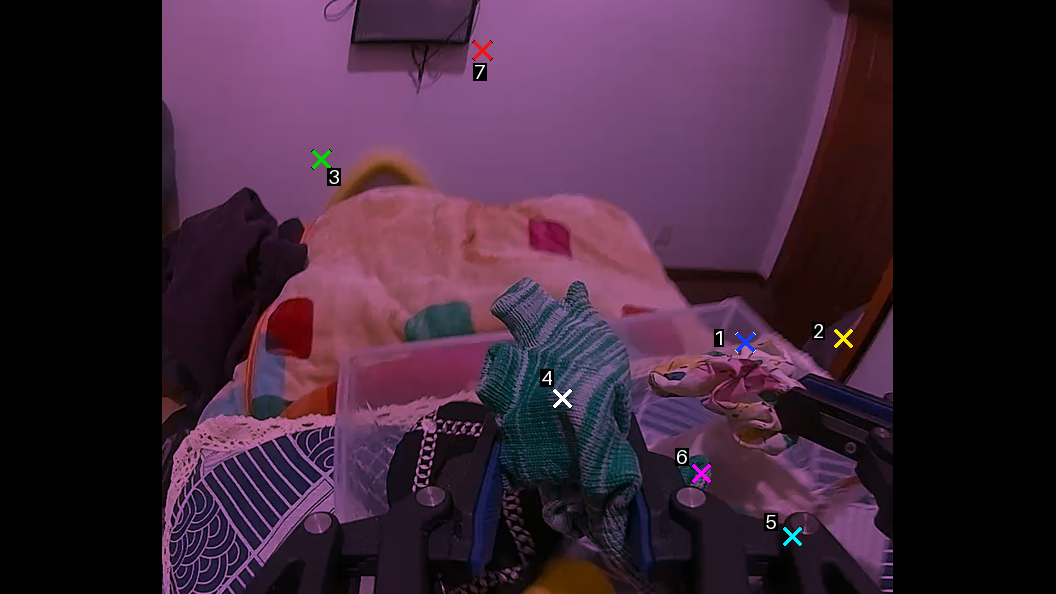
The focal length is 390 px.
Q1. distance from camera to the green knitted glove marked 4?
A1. 94 millimetres

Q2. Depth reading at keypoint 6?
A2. 108 millimetres

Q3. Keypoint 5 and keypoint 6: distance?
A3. 56 millimetres

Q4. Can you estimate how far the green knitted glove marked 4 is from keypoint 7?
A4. 1386 millimetres

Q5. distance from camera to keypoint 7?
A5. 1141 millimetres

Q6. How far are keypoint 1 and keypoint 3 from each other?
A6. 1415 millimetres

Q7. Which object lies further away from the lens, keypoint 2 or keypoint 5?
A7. keypoint 2

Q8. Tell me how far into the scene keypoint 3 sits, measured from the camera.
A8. 1184 millimetres

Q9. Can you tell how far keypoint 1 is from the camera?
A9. 231 millimetres

